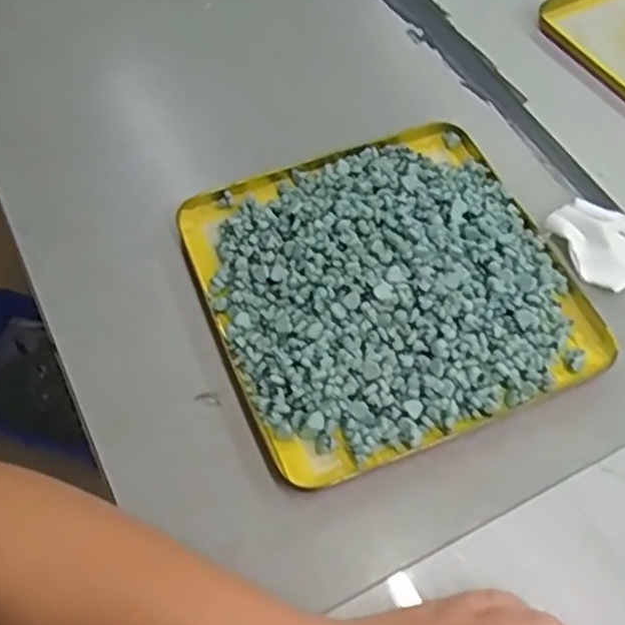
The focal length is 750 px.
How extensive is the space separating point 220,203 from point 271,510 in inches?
9.30

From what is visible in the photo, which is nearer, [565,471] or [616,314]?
[565,471]

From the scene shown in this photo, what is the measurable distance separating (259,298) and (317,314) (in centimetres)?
4.5

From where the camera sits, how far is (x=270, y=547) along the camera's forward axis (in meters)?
0.44

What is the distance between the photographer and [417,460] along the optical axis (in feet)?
1.49

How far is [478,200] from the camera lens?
0.55 metres

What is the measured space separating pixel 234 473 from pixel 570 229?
30.0cm

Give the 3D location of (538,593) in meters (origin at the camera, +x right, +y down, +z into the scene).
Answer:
(0.128, 0.159, 0.424)

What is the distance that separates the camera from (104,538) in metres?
0.35

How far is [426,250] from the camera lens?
507 millimetres

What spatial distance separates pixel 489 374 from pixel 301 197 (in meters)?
0.19

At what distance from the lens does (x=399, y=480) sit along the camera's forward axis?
449 mm

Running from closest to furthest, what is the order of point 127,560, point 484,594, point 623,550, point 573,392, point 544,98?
point 127,560 → point 484,594 → point 623,550 → point 573,392 → point 544,98

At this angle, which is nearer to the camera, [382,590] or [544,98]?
[382,590]

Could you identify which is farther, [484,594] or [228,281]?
[228,281]

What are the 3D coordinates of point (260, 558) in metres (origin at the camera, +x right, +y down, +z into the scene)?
(-0.030, 0.144, 0.439)

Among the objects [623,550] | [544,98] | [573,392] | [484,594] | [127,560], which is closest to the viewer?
[127,560]

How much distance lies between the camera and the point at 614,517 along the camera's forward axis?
44.8 cm

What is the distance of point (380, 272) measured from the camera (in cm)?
49.6

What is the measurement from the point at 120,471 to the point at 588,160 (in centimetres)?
42.9

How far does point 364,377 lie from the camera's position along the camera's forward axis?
0.47 m

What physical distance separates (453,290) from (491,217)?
0.08m

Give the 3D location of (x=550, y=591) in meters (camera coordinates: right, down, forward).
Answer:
(0.135, 0.158, 0.425)
